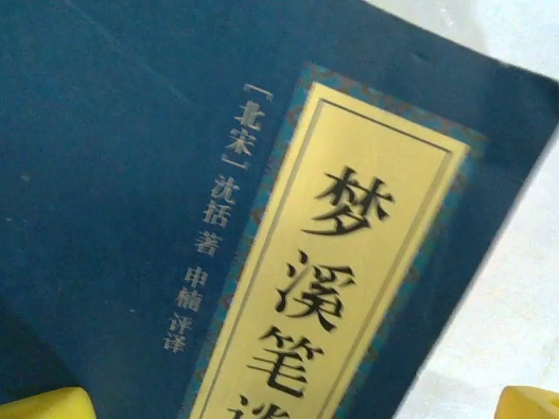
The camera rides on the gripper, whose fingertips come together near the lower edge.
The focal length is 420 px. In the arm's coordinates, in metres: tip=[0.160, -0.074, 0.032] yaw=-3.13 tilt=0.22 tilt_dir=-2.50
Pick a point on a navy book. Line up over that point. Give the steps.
Navy book: pixel (138, 213)
Going straight down, the gripper lands at: (288, 384)
Error right in the image ≈ -0.029 m
Error up in the image ≈ 0.043 m
Image right, in the arm's axes = (cos(yaw), sin(yaw)) = (cos(-3.13), sin(-3.13)) = (-1.000, -0.012)
Image up, in the arm's axes = (-sin(yaw), cos(yaw)) = (0.012, -1.000)
Move = error right * image right + error up * image up = -0.029 * (-1.000, -0.012) + 0.043 * (0.012, -1.000) = (0.030, -0.043) m
Goal = tip + move = (0.160, -0.074) + (0.030, -0.043) = (0.190, -0.117) m
Distance to move = sqrt(0.030^2 + (-0.043)^2) = 0.052 m
Lined up before the move (within 0.02 m)? 0.052 >= 0.02, so no
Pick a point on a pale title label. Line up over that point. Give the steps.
Pale title label: pixel (318, 275)
Going straight down, the gripper lands at: (288, 384)
Error right in the image ≈ 0.007 m
Error up in the image ≈ 0.028 m
Image right, in the arm's axes = (cos(yaw), sin(yaw)) = (cos(-3.13), sin(-3.13)) = (-1.000, -0.012)
Image up, in the arm's axes = (-sin(yaw), cos(yaw)) = (0.012, -1.000)
Move = error right * image right + error up * image up = 0.007 * (-1.000, -0.012) + 0.028 * (0.012, -1.000) = (-0.007, -0.028) m
Goal = tip + move = (0.160, -0.074) + (-0.007, -0.028) = (0.153, -0.102) m
Distance to move = sqrt((-0.007)^2 + (-0.028)^2) = 0.029 m
Lined up before the move (within 0.02 m)? 0.029 >= 0.02, so no
